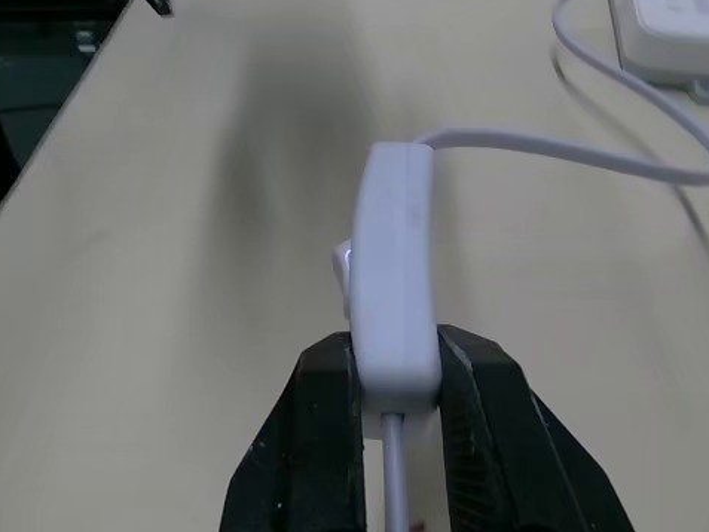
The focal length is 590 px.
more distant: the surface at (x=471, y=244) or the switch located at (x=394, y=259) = surface at (x=471, y=244)
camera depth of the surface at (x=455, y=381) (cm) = 7.8
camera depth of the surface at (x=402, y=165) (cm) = 11.1
